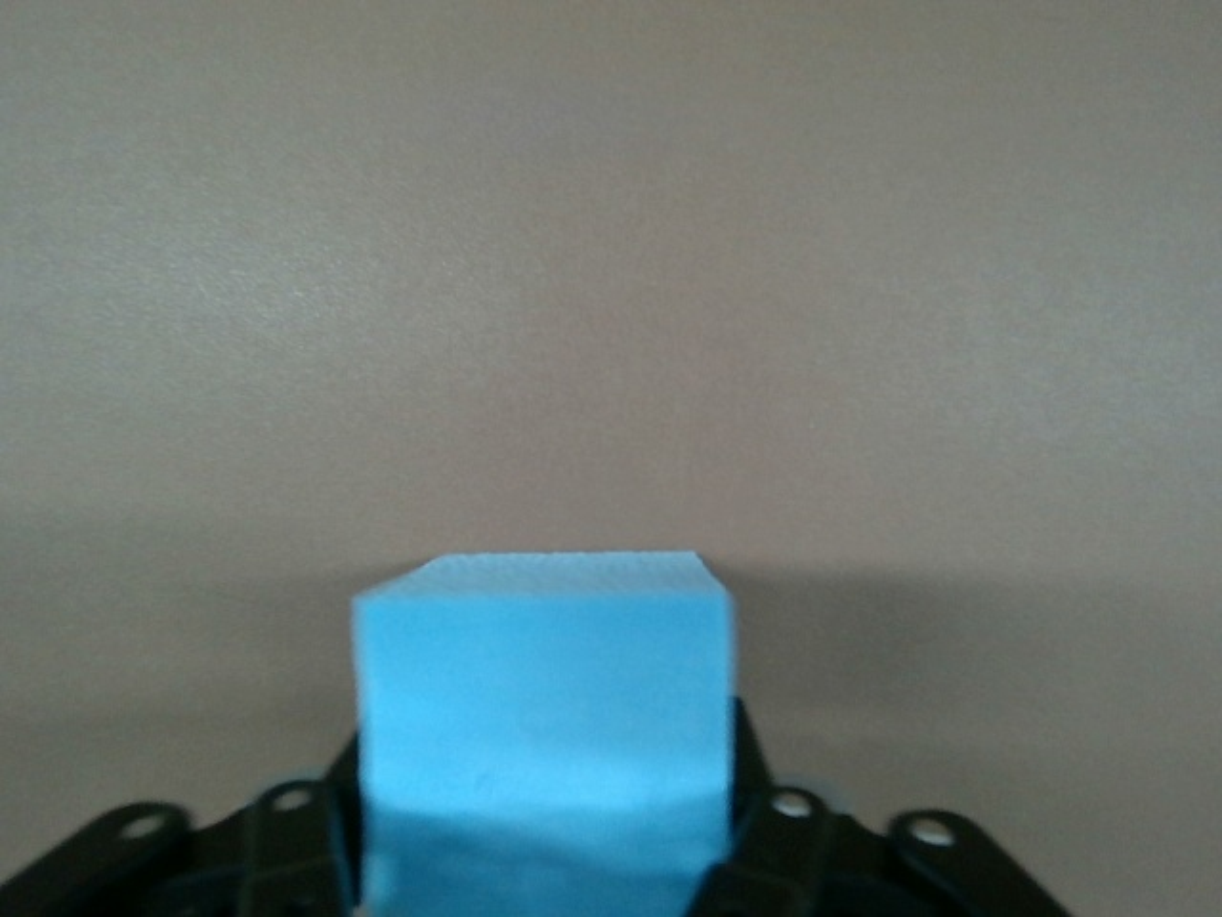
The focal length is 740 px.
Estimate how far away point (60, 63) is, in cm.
16.3
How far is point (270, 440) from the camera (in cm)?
16.7
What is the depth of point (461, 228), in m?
0.170
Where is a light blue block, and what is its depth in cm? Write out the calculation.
Location: (548, 726)
Endpoints: (361, 734), (732, 734)
Apparent size = 732 - 361 = 371 px
Physical size: about 6.0 cm
Distance from the camera = focal length * physical size / apparent size = 740 * 6.0 / 371 = 12.0 cm
